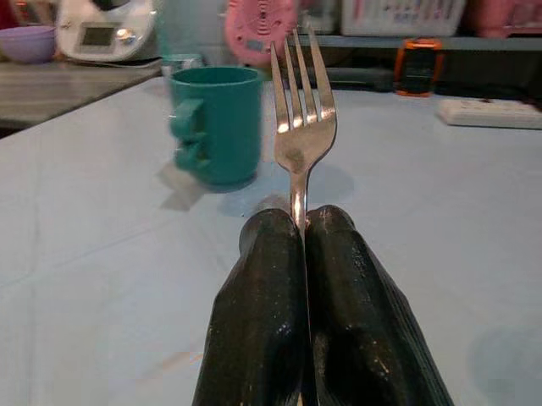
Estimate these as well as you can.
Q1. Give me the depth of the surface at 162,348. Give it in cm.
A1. About 17.5 cm.

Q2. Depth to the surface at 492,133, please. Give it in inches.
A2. Roughly 18.0 in from the viewpoint.

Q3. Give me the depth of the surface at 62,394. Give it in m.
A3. The surface at 62,394 sits about 0.156 m away.

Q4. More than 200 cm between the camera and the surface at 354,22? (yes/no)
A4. no

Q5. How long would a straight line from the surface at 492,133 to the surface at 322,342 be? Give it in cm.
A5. Somewhere around 49.8 cm.

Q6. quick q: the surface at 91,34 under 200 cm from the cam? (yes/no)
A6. yes

